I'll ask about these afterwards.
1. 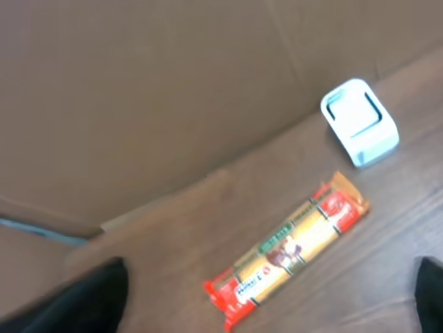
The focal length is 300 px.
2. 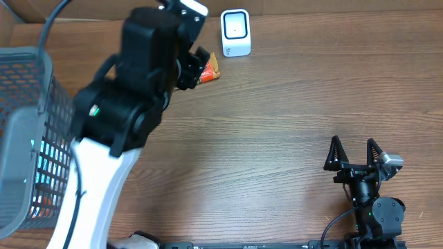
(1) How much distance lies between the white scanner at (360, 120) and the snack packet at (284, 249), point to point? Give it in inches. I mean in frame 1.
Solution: 10.0 in
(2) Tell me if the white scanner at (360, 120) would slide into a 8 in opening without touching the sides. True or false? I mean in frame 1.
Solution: true
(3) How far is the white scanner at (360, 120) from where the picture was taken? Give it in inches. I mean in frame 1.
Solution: 19.9 in
